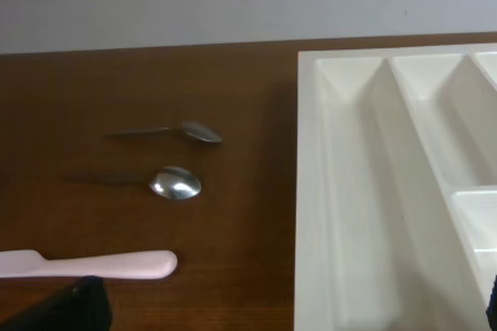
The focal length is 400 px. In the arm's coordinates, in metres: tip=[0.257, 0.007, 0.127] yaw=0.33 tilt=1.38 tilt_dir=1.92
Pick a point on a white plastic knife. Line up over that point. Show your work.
White plastic knife: at (19, 263)
Spot straight below the gripper: below the picture
Gap right in the picture ~ -0.205 m
Gap up in the picture ~ 0.119 m
Picture right, in the arm's axes = (cos(yaw), sin(yaw)) = (cos(0.33), sin(0.33)) = (0.946, 0.324)
Picture up, in the arm's axes = (-sin(yaw), cos(yaw)) = (-0.324, 0.946)
Move = gap right * picture right + gap up * picture up = -0.205 * (0.946, 0.324) + 0.119 * (-0.324, 0.946) = (-0.232, 0.046) m
Goal = tip + move = (0.257, 0.007) + (-0.232, 0.046) = (0.025, 0.053) m
Distance to move = sqrt((-0.232)**2 + 0.046**2) = 0.237 m
Lined up already (within 0.02 m)? 0.237 >= 0.02, so no
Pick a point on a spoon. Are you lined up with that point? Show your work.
Spoon: at (195, 129)
Spot straight below the gripper: below the picture
Gap right in the picture ~ -0.113 m
Gap up in the picture ~ 0.273 m
Picture right, in the arm's axes = (cos(yaw), sin(yaw)) = (cos(0.33), sin(0.33)) = (0.946, 0.324)
Picture up, in the arm's axes = (-sin(yaw), cos(yaw)) = (-0.324, 0.946)
Move = gap right * picture right + gap up * picture up = -0.113 * (0.946, 0.324) + 0.273 * (-0.324, 0.946) = (-0.195, 0.222) m
Goal = tip + move = (0.257, 0.007) + (-0.195, 0.222) = (0.062, 0.229) m
Distance to move = sqrt((-0.195)**2 + 0.222**2) = 0.295 m
Lined up (within 0.02 m)? 0.295 >= 0.02, so no
